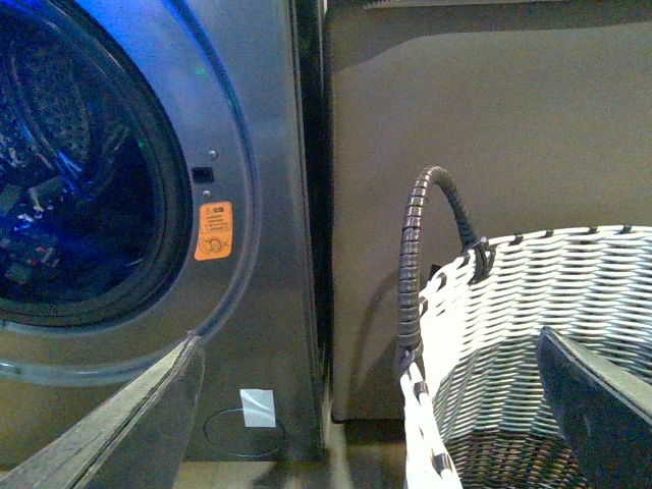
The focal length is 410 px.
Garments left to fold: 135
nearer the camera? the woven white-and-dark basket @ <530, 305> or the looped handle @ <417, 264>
looped handle
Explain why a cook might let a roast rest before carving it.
Resting lets the juices settle back into the meat, so less runs out when it's carved.
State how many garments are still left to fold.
There are 135 garments left to fold.
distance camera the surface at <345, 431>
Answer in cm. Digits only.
61.4
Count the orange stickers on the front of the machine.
One orange sticker.
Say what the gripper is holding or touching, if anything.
The gripper isn't holding anything; its jaws are open and empty.
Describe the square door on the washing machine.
The machine's door is round, not square.
